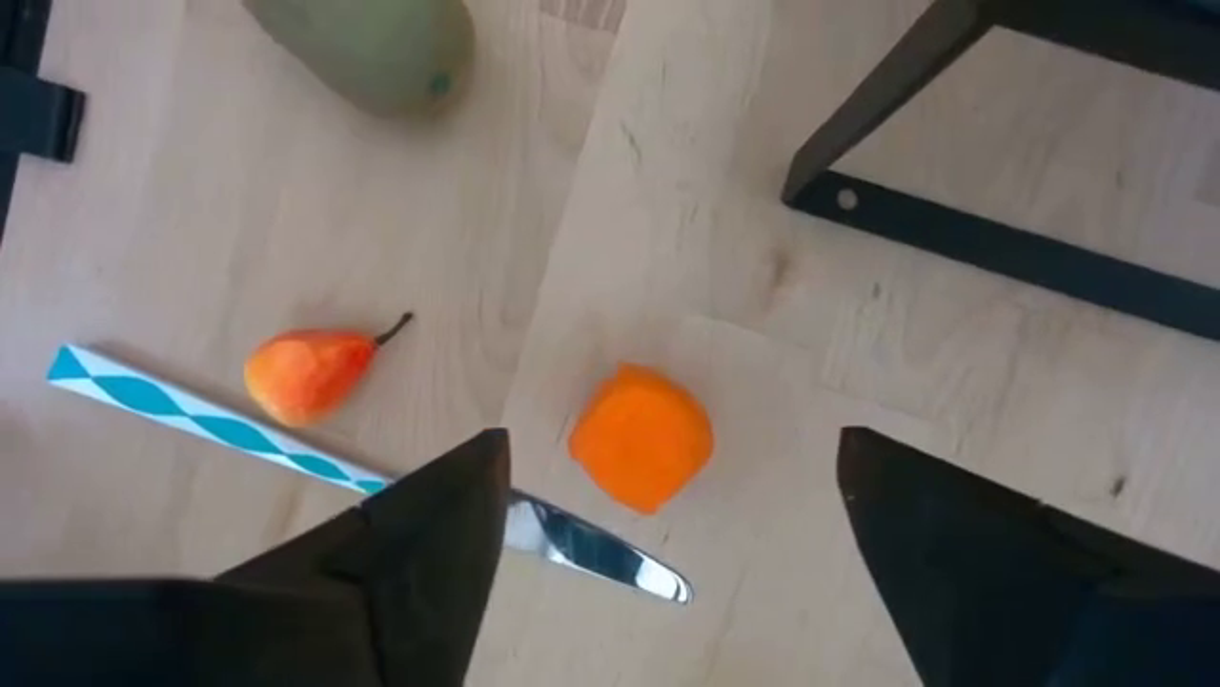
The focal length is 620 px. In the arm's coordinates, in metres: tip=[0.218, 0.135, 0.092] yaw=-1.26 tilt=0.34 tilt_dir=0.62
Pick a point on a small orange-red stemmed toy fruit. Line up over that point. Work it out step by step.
Small orange-red stemmed toy fruit: at (307, 369)
Going straight down, the gripper lands at: (675, 402)
Offset right in the image ≈ -0.113 m
Offset up in the image ≈ 0.009 m
Image right, in the arm's axes = (cos(yaw), sin(yaw)) = (cos(-1.26), sin(-1.26)) = (0.306, -0.952)
Image up, in the arm's axes = (-sin(yaw), cos(yaw)) = (0.952, 0.306)
Move = offset right · image right + offset up · image up = -0.113 · (0.306, -0.952) + 0.009 · (0.952, 0.306) = (-0.026, 0.110) m
Goal = tip + move = (0.218, 0.135) + (-0.026, 0.110) = (0.192, 0.245) m
Distance to move = √((-0.026)² + 0.110²) = 0.113 m
Lined up to begin with (within 0.02 m)? 0.113 ≥ 0.02, so no
